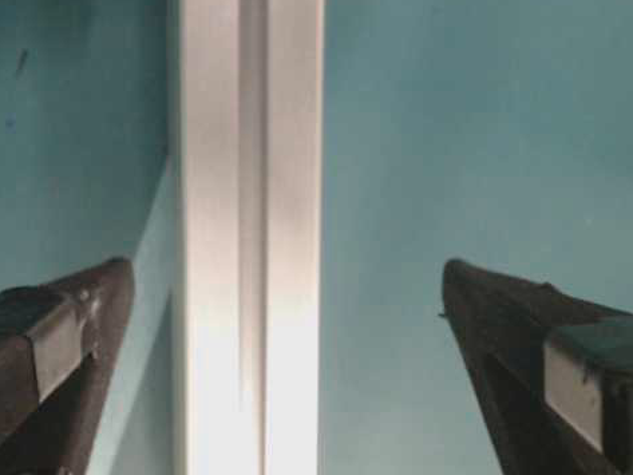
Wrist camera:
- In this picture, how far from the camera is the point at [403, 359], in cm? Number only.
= 26.5
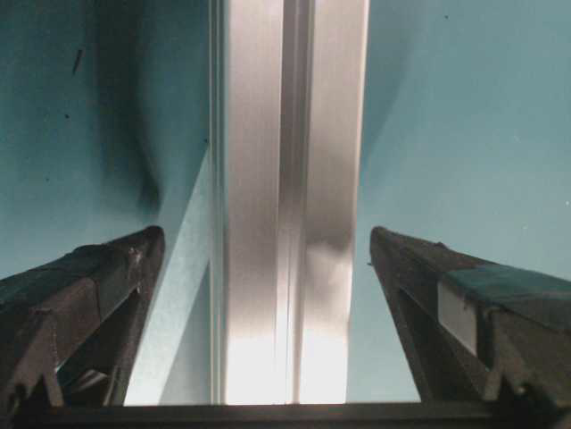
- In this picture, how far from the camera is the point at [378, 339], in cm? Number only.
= 21.0
